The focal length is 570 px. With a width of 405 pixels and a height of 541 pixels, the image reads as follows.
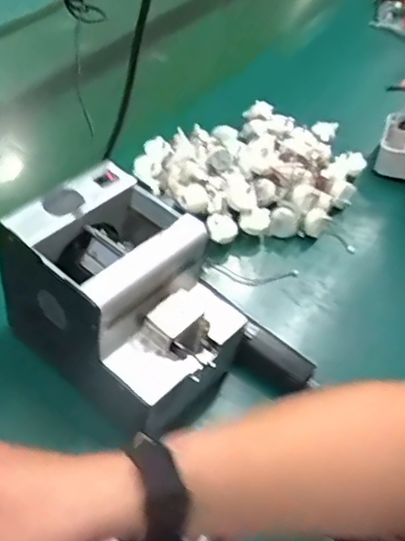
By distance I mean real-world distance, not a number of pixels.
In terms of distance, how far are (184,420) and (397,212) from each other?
1.440 ft

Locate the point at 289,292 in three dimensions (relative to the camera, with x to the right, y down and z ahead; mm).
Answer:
(92, 25, 644)

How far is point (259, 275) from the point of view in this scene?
650 mm

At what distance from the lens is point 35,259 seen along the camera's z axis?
17.08 inches

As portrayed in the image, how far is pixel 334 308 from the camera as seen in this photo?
64.1 cm

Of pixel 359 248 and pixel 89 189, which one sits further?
pixel 359 248

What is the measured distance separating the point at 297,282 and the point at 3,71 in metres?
0.821

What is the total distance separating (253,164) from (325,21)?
0.820 meters

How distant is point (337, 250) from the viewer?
2.302ft

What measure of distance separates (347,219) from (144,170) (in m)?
0.262

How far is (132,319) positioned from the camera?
469mm

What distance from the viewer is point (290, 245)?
688mm

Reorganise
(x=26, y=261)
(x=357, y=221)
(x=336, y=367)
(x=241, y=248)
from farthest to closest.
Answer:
(x=357, y=221), (x=241, y=248), (x=336, y=367), (x=26, y=261)

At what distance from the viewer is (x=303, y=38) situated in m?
1.460

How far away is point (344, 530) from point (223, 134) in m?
0.540

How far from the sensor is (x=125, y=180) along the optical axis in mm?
500

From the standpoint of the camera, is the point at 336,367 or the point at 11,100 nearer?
the point at 336,367

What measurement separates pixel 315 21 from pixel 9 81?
71.3 centimetres

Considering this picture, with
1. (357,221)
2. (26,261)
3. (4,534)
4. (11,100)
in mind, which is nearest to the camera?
(4,534)

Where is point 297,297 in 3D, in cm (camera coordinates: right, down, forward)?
(10.1, 3.0, 64.2)

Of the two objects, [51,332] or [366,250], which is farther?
[366,250]

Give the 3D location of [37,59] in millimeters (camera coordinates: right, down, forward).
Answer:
(-331, -423, 1137)

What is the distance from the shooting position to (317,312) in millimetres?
635
